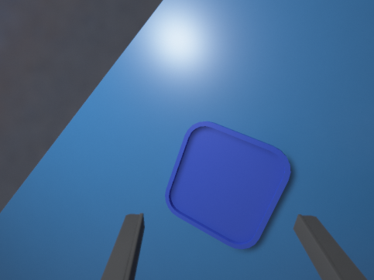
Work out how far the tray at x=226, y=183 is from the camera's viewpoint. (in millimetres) 338 mm.
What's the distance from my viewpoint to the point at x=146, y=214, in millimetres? 404 mm.
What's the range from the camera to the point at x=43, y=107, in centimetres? 68.6 cm.
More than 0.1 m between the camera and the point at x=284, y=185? Yes.
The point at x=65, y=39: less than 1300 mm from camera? Yes.
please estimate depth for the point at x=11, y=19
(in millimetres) 428 mm.
